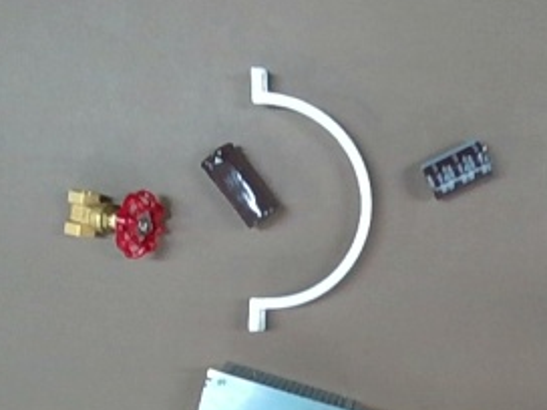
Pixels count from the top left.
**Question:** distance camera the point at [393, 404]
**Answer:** approx. 0.607 m

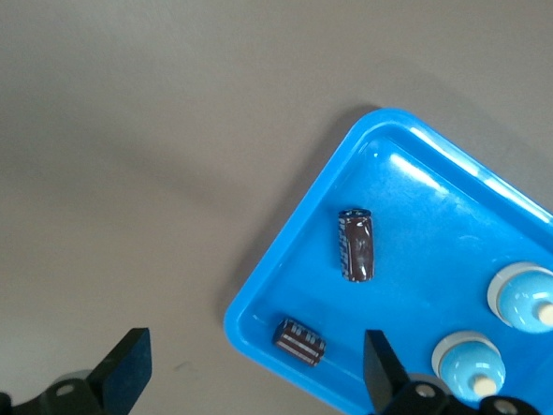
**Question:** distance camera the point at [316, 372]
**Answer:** approx. 0.360 m

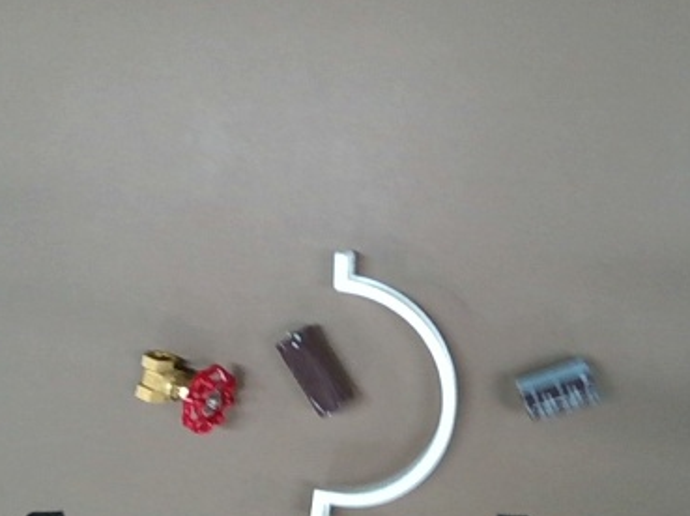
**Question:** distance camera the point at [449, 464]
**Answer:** approx. 0.515 m

